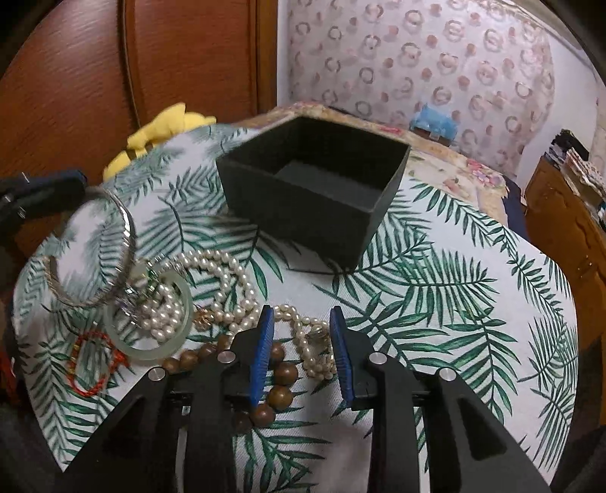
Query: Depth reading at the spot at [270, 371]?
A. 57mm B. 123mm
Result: B
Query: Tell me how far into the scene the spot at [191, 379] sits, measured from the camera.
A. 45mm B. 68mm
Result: B
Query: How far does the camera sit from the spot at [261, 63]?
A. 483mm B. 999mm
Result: B
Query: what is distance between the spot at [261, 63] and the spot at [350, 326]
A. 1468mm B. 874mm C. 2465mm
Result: A
